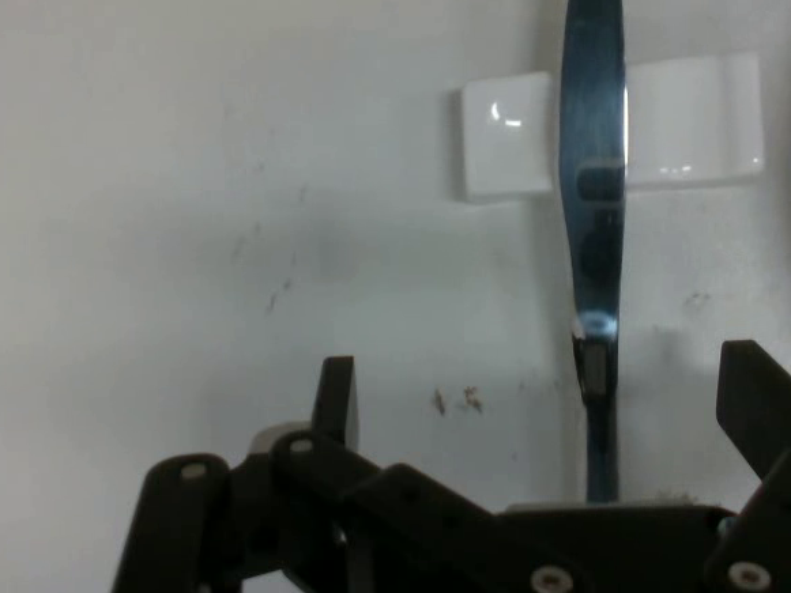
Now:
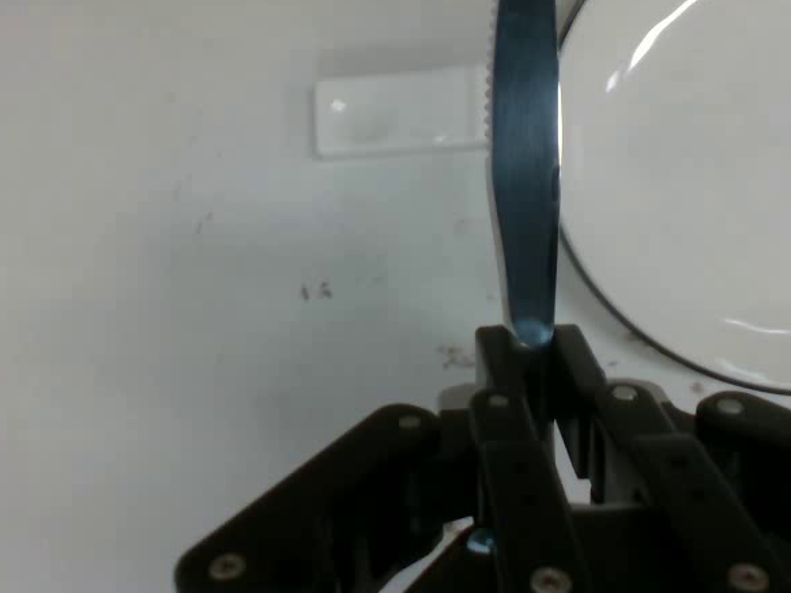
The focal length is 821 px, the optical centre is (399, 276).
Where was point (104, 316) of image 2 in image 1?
[129, 431]
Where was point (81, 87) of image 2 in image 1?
[91, 94]
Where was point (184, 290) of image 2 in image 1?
[250, 394]
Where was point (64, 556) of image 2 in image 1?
out of view
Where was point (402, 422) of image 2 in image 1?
on the gripper
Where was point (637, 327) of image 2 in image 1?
out of view
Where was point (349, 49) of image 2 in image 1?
[504, 33]
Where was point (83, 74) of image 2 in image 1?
[95, 74]
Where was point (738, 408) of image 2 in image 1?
out of view
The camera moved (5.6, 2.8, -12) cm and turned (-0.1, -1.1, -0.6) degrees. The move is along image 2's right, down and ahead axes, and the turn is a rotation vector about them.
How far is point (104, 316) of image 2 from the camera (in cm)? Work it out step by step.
Same point in image 1: (129, 431)
Lens distortion: small
With the camera's turn undone = (129, 431) rotated by (0.1, 1.1, 0.6) degrees = (145, 426)
Shift in y = 426 - 316 = 110 px
Pixels from centre = 426 - 276 = 150 px
Depth = (focal length × move down - pixels from centre × move ahead) / shift = (821 × 2.8 - 150 × (-12)) / 110 = (2298.8 - (-1800)) / 110 = 4098.8 / 110 = 37.3 cm
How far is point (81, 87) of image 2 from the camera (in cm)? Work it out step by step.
Same point in image 1: (91, 94)
Lens distortion: small
With the camera's turn undone = (91, 94) rotated by (0.1, 1.1, 0.6) degrees = (111, 91)
Shift in x = 111 - 81 = 30 px
Pixels from centre = 111 - 399 = -288 px
Depth = (focal length × move right - pixels from centre × move ahead) / shift = (821 × 5.6 - (-288) × (-12)) / 30 = (4597.6 - 3456) / 30 = 1141.6 / 30 = 38.1 cm
